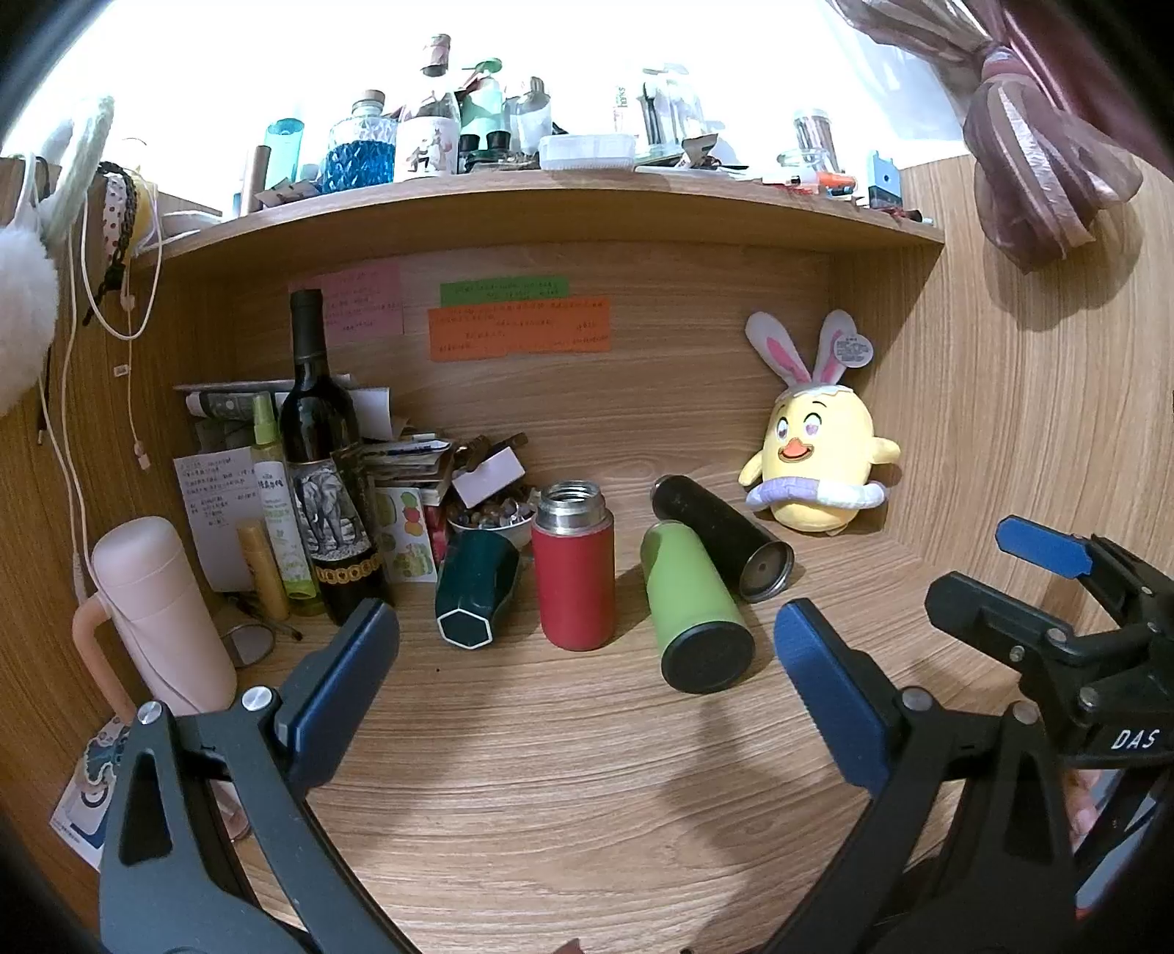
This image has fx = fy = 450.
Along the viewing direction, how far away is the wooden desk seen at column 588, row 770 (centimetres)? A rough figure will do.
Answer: About 23 centimetres
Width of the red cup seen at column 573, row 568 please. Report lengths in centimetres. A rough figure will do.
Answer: About 6 centimetres
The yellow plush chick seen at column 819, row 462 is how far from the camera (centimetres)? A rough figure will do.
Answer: About 46 centimetres
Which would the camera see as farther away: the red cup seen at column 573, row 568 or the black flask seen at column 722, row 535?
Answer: The black flask
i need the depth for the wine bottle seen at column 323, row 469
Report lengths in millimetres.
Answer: About 314 millimetres
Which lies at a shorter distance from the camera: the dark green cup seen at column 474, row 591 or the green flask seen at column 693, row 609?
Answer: The green flask
